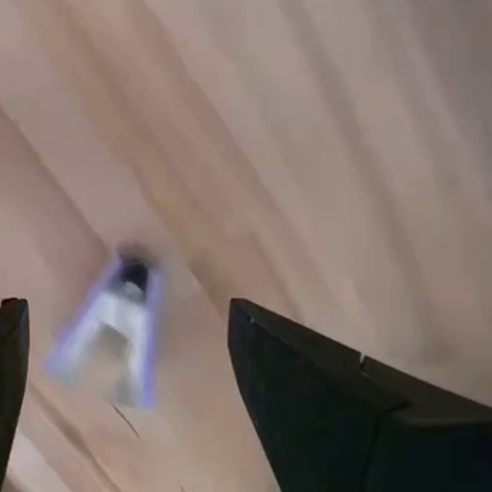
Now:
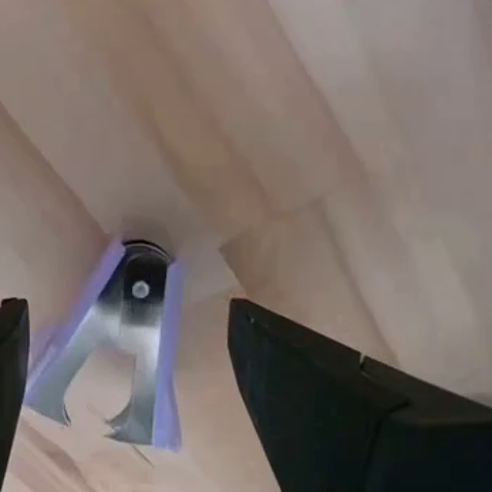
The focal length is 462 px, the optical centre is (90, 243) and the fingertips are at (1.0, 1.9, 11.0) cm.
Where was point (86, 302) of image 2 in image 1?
[92, 300]
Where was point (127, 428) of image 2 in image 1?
[120, 391]
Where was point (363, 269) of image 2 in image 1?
[288, 280]
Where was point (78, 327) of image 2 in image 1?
[86, 318]
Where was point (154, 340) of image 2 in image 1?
[141, 330]
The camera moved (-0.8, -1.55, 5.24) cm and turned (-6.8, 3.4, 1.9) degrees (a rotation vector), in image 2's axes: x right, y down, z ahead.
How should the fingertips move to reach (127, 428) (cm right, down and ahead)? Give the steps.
Match in image 1: (120, 391)
Lens distortion: small
Without the rotation = (120, 391) rotated by (6.8, -3.4, -1.9) degrees = (96, 332)
Shift in y = 332 - 428 = -96 px
Pixels from centre = 332 - 243 = 89 px
Depth = (focal length × move down - pixels from centre × move ahead) / shift = (462 × (-1.55) - 89 × 5.24) / (-96) = (-716.1 - 466.36) / (-96) = -1182.46 / (-96) = 12.3 cm
Right of the camera = (x - centre x) × depth / focal length = (127 - 90) × 12.3 / 462 = 1.0 cm
Down from the camera = (y - centre y) × depth / focal length = (428 - 243) × 12.3 / 462 = 4.9 cm
Offset = (right, down, depth) - fingertips = (1.0, 4.9, 12.3) - (1.0, 1.9, 11.0) = (0.0, 3.0, 1.3) cm
Between the fingers? no
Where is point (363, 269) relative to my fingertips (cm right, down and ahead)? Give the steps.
Match in image 1: (288, 280)
Lens distortion: small
Without the rotation = (288, 280) rotated by (6.8, -3.4, -1.9) degrees = (256, 219)
Shift in x = 256 - 363 = -107 px
Pixels from centre = 256 - 90 = 166 px
Depth = (focal length × move right - pixels from centre × move ahead) / shift = (462 × (-0.8) - 166 × 5.24) / (-107) = (-369.6 - 869.84) / (-107) = -1239.44 / (-107) = 11.6 cm
Right of the camera = (x - centre x) × depth / focal length = (363 - 90) × 11.6 / 462 = 6.9 cm
Down from the camera = (y - centre y) × depth / focal length = (269 - 243) × 11.6 / 462 = 0.7 cm
Offset = (right, down, depth) - fingertips = (6.9, 0.7, 11.6) - (1.0, 1.9, 11.0) = (5.9, -1.2, 0.6) cm
Between the fingers? no
